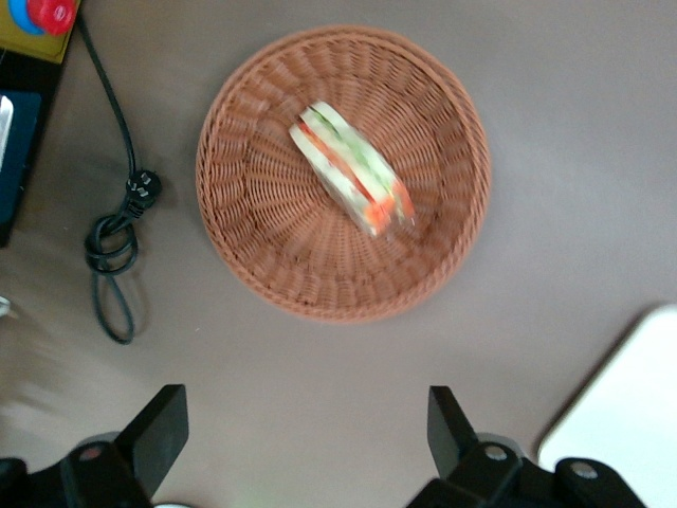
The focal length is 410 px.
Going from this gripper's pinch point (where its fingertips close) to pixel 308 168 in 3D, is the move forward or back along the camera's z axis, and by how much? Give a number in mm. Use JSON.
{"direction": "forward", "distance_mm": 282}

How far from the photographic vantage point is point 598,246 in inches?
18.42

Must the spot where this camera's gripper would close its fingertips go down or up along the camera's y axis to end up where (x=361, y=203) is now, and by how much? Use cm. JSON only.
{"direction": "up", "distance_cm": 9.9}

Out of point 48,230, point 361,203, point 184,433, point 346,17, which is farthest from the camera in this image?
point 48,230

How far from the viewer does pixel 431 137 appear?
17.08 inches

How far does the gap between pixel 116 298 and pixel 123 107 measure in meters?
0.231

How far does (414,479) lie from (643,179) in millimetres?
472

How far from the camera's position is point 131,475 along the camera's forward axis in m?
0.092

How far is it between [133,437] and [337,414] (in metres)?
0.463

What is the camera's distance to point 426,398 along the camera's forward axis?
532 mm

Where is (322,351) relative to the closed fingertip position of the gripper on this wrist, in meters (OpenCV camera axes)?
(-0.013, 0.065, 0.359)

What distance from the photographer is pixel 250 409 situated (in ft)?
1.807

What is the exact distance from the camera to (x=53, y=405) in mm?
565

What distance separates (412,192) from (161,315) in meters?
0.347

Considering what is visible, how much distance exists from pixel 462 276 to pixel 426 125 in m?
0.179

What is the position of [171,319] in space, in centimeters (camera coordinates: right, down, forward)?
(-21.6, 7.6, 52.1)

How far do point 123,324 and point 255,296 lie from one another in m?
0.180

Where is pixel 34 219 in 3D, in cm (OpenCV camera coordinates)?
(-37.2, -4.8, 49.4)

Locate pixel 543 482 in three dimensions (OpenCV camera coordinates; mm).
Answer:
(49, 54, 100)

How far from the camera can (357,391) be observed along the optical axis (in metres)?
0.535

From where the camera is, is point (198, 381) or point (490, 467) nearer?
point (490, 467)

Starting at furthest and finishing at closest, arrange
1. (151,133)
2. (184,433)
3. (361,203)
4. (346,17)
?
(151,133)
(346,17)
(361,203)
(184,433)

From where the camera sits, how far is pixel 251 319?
1.691 feet

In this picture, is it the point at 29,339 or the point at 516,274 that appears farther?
the point at 29,339

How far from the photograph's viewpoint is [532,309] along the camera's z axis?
492 millimetres

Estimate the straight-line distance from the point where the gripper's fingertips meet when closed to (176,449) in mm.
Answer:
52

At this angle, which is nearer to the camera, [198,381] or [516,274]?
[516,274]
